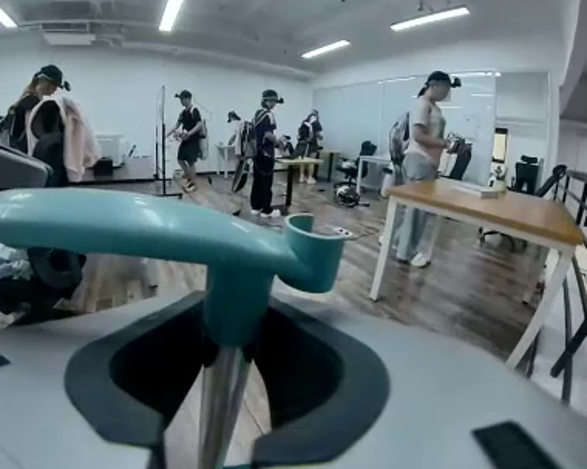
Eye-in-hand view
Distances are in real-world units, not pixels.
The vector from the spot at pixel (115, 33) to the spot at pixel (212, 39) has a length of 2.0 m.
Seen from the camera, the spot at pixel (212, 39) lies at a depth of 3.4 m.
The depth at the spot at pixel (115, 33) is 2.3 m.
